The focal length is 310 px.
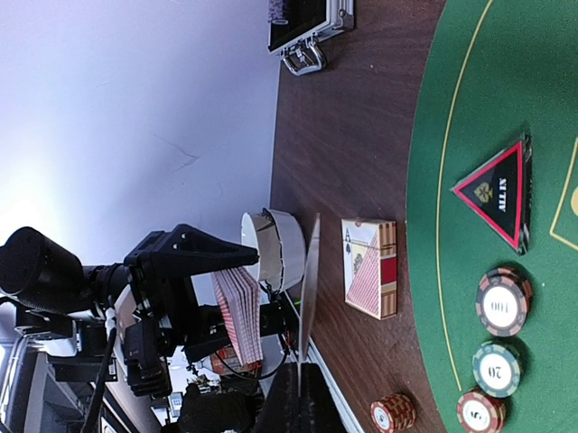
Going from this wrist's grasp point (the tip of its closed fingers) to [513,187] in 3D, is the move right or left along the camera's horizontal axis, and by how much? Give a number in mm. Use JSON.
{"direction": "right", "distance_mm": 122}

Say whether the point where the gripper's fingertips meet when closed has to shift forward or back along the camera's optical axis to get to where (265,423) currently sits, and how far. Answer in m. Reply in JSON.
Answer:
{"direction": "back", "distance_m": 0.032}

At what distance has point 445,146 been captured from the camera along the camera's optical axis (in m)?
0.199

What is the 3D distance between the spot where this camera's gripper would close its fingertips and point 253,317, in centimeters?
11.3

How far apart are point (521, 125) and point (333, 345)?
365mm

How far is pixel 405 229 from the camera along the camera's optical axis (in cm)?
25.5

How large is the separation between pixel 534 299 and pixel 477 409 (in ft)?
0.295

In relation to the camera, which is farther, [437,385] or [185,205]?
[185,205]

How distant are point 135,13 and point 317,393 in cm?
59.3

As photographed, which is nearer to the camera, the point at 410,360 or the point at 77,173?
the point at 410,360

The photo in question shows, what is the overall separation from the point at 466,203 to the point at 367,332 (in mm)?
199

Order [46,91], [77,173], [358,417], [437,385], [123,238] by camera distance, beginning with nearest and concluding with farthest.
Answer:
[437,385], [358,417], [46,91], [77,173], [123,238]

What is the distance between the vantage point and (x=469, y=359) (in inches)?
7.28

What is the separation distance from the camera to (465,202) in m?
0.177

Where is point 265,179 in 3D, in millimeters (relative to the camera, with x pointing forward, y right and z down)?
(651, -59, -72)

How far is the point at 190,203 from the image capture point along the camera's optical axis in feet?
2.057

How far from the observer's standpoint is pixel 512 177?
5.58 inches

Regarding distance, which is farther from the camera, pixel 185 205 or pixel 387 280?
pixel 185 205

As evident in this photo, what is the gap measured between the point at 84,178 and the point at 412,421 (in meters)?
0.675

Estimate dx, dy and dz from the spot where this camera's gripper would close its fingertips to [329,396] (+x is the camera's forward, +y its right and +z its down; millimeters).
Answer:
(-21, 8, -6)

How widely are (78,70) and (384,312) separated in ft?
1.990

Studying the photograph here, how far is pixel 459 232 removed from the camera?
19.6 cm

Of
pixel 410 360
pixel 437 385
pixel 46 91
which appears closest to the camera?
pixel 437 385

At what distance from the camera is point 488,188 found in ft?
0.522

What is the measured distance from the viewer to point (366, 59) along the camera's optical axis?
275mm

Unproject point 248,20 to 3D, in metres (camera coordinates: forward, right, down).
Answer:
(0.481, -0.082, -0.355)

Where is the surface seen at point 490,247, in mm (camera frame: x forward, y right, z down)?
(170, 128, 22)
